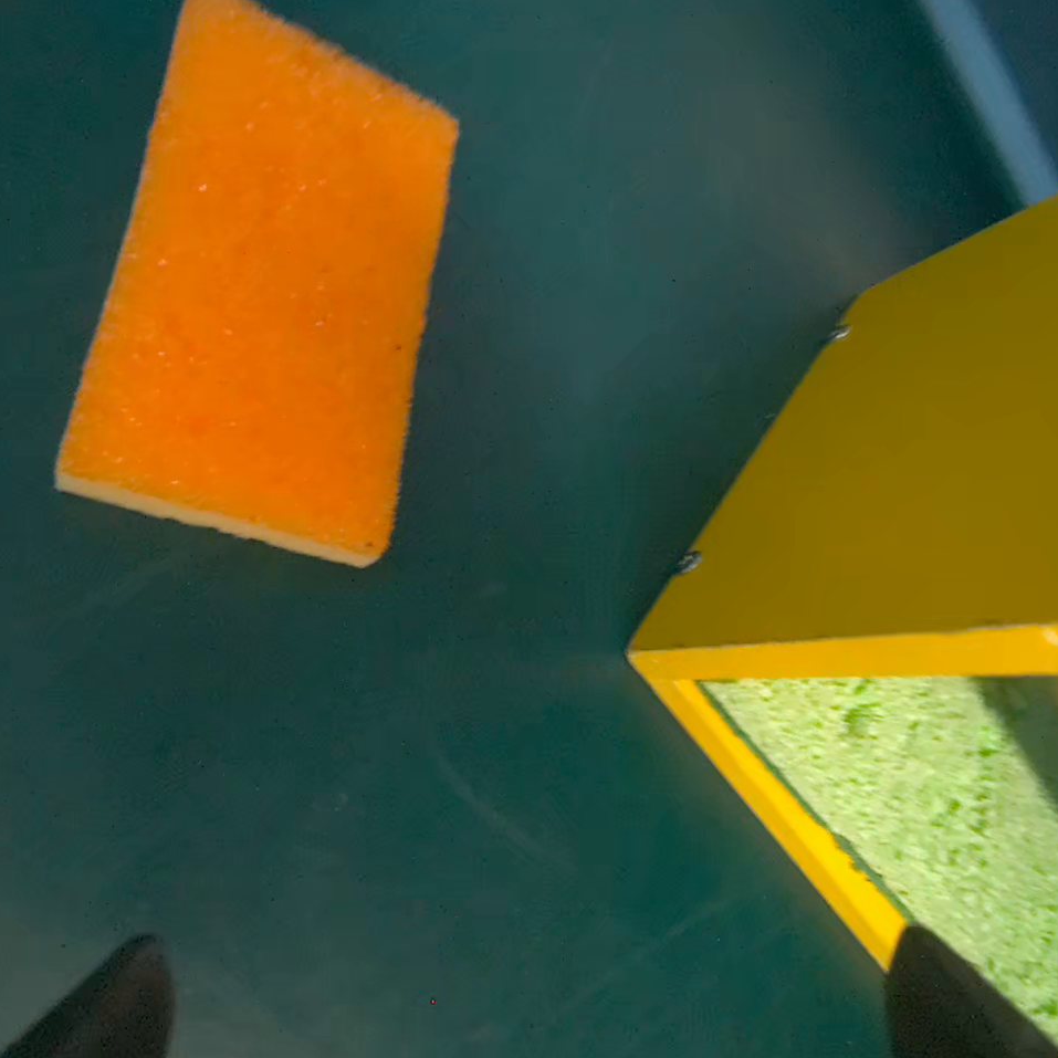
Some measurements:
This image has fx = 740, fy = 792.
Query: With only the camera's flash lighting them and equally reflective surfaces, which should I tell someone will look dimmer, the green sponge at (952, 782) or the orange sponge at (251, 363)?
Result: The green sponge
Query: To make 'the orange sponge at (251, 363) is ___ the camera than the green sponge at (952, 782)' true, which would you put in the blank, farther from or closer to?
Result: Closer to
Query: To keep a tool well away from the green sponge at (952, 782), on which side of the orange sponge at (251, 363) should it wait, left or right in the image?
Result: Left
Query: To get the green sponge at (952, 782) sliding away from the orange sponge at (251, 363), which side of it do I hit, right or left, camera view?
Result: Left
